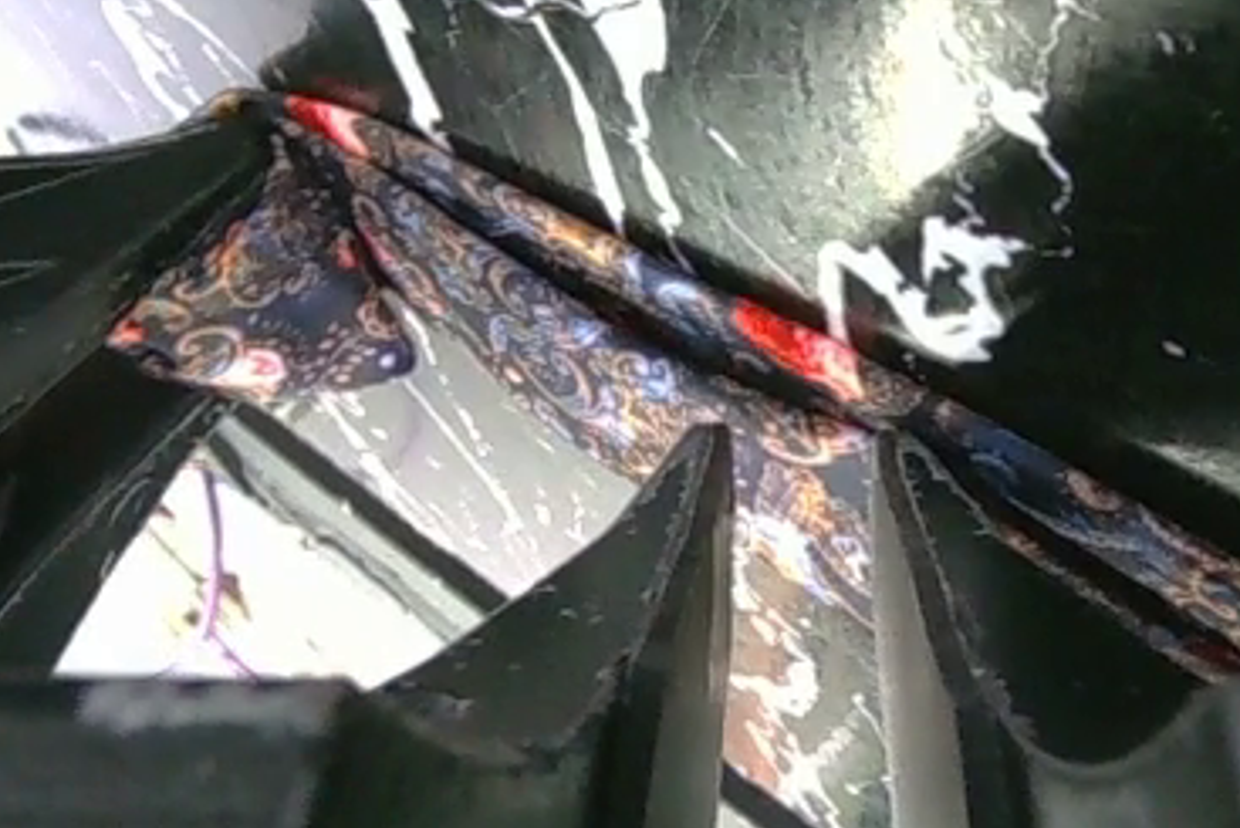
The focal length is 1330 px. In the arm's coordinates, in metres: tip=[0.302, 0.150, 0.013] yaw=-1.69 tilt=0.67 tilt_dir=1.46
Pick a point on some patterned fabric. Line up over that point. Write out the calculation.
Patterned fabric: pixel (380, 234)
Going straight down, the gripper lands at: (833, 419)
Error right in the image ≈ -0.090 m
Error up in the image ≈ -0.028 m (measured in the arm's xy plane; from this camera angle, the point appears above the landing spot)
Image right, in the arm's axes = (cos(yaw), sin(yaw)) = (cos(-1.69), sin(-1.69)) = (-0.119, -0.993)
Image up, in the arm's axes = (-sin(yaw), cos(yaw)) = (0.993, -0.119)
Move = error right × image right + error up × image up = -0.090 × (-0.119, -0.993) + (-0.028) × (0.993, -0.119) = (-0.017, 0.093) m
New position = tip + move = (0.302, 0.150) + (-0.017, 0.093) = (0.285, 0.243) m
Distance to move = √((-0.017)² + 0.093²) = 0.095 m
Lined up before moving (within 0.02 m)? 0.095 ≥ 0.02, so no
